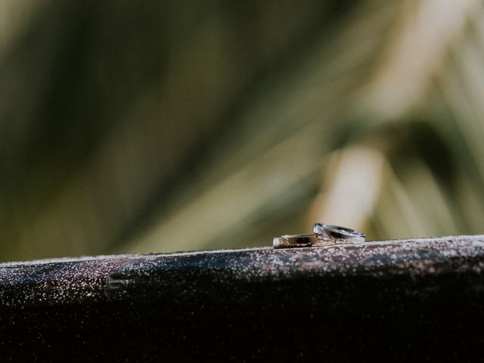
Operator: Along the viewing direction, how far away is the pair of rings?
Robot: 369 mm.
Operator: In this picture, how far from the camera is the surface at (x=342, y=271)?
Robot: 310 mm.
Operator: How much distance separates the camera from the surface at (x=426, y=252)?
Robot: 305 mm.
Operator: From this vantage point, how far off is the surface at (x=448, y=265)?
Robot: 301 mm.
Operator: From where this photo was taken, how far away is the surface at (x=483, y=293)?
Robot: 297 mm.
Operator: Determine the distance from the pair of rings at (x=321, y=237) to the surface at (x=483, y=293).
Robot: 86 mm.
